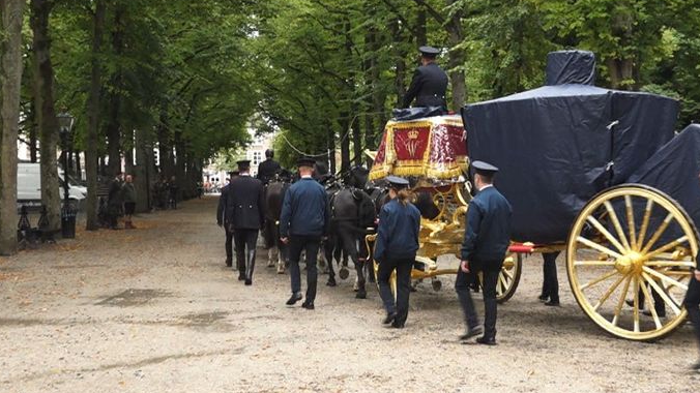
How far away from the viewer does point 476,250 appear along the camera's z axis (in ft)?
31.1

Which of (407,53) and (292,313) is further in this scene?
(407,53)

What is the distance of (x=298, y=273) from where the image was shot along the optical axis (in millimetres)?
12727

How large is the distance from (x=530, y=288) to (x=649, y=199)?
582cm

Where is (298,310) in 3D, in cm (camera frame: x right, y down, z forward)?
(-66, 148, 1209)

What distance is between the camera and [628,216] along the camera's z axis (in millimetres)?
9316

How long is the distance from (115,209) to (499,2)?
1596 cm

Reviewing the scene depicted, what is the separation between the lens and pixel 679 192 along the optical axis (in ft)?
30.1

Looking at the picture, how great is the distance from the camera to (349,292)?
47.0 feet

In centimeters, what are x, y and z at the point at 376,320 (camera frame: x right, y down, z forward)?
(32, 150, 1130)

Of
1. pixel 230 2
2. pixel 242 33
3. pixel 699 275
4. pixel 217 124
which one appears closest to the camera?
pixel 699 275

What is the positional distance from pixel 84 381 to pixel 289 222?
4960 mm

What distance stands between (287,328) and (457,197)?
10.2 feet

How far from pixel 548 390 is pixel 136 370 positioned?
142 inches

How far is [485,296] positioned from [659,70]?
29.7 m

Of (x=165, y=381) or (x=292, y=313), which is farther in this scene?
(x=292, y=313)

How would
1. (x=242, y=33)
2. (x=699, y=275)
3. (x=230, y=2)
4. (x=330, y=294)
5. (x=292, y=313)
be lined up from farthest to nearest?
(x=242, y=33)
(x=230, y=2)
(x=330, y=294)
(x=292, y=313)
(x=699, y=275)

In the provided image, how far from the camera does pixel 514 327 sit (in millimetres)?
10607

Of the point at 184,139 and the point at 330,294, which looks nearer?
the point at 330,294

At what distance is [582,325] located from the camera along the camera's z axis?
10.7 m

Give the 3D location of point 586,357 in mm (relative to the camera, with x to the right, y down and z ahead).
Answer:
(2214, 1508, 8601)

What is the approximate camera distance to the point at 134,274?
17171 millimetres

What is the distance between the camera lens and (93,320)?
1161 cm
